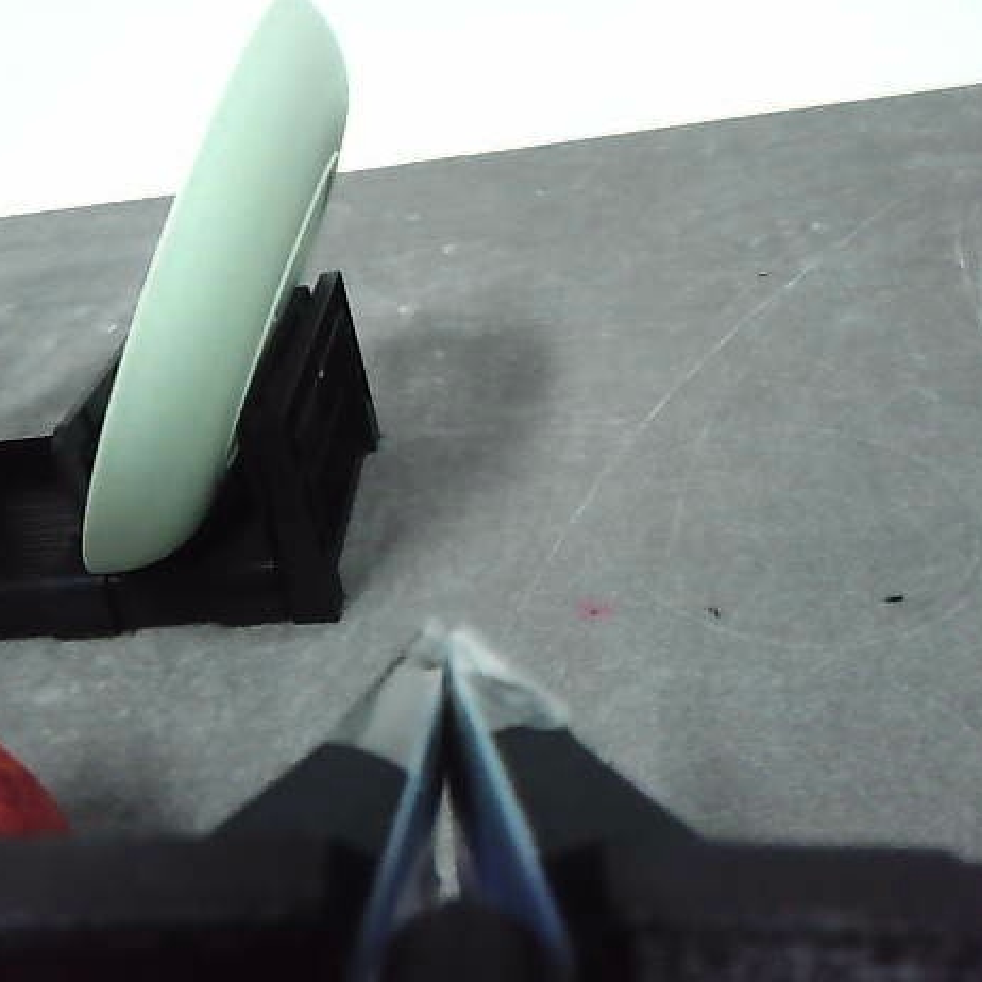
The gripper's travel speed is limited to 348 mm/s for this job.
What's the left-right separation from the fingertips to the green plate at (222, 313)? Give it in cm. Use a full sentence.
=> Measured left/right from the fingertips, the green plate at (222, 313) sits 5.6 centimeters to the left.
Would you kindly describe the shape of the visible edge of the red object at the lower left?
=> Its visible edge is curved.
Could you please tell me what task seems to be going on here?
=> Handling dishes with a rack
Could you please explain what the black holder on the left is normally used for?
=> It is normally used to hold dishes upright.
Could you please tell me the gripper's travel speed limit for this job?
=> The gripper's travel speed limit is 348 mm/s.
